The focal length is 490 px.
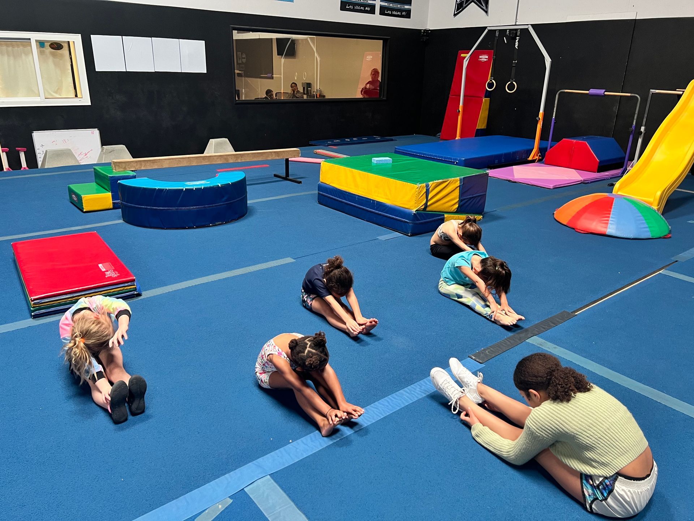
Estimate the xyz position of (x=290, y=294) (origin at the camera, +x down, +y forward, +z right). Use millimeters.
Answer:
(311, 4477, -519)

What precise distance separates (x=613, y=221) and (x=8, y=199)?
847 cm

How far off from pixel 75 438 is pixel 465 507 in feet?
6.90

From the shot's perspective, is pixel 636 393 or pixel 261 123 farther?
pixel 261 123

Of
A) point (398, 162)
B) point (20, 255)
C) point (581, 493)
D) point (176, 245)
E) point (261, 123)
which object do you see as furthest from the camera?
point (261, 123)

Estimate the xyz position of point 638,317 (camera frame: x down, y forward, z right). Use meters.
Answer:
(0.50, 4.25, 2.53)

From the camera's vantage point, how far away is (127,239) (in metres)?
5.77

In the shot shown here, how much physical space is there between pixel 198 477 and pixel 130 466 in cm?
37

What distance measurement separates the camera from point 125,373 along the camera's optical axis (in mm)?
3066

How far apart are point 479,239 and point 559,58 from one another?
30.1 ft

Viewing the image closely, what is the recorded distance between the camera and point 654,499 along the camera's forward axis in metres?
2.42

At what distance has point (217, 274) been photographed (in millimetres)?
4863

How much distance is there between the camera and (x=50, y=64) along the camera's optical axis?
9.06m

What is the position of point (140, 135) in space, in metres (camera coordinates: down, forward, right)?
(-2.57, 10.12, -4.26)

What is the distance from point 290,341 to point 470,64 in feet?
40.9

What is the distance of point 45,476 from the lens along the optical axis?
2441mm

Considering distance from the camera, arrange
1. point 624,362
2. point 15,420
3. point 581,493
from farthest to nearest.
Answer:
point 624,362 → point 15,420 → point 581,493

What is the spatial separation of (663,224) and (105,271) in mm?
6636

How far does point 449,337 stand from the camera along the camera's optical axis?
3.86 metres

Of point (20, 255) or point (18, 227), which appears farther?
point (18, 227)

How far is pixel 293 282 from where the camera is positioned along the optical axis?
4738mm

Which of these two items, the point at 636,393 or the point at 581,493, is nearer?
the point at 581,493

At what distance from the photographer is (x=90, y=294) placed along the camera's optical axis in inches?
160
